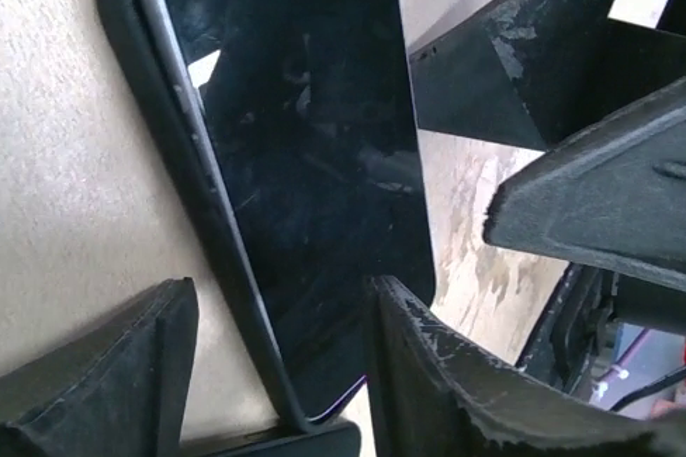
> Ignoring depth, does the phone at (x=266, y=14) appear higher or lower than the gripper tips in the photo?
The phone at (x=266, y=14) is higher in the photo.
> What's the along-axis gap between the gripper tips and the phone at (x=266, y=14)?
Still 4.1 cm.
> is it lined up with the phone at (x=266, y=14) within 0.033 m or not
no
